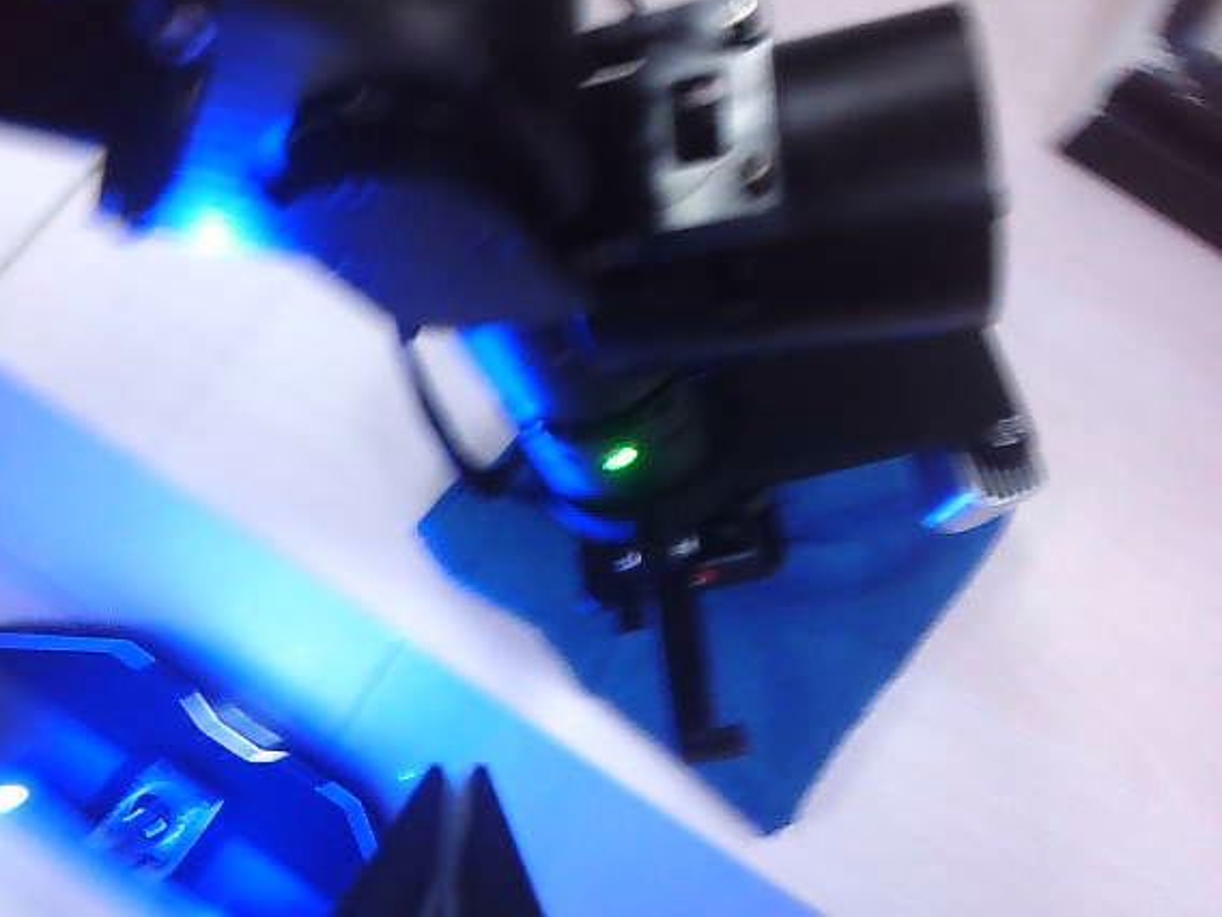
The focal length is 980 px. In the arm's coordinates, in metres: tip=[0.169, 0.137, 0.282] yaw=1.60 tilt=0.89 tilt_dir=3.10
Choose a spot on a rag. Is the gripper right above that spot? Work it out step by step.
Rag: at (857, 597)
Spot straight below the gripper: (460, 748)
Gap right in the image ≈ 0.138 m
Gap up in the image ≈ 0.054 m
Image right, in the arm's axes = (cos(yaw), sin(yaw)) = (cos(1.60), sin(1.60)) = (-0.029, 1.000)
Image up, in the arm's axes = (-sin(yaw), cos(yaw)) = (-1.000, -0.029)
Move = gap right × image right + gap up × image up = 0.138 × (-0.029, 1.000) + 0.054 × (-1.000, -0.029) = (-0.058, 0.136) m
Target = tip + move = (0.169, 0.137) + (-0.058, 0.136) = (0.111, 0.273) m
Length of the move = √((-0.058)² + 0.136²) = 0.148 m
Lined up (within 0.02 m)? 0.148 ≥ 0.02, so no
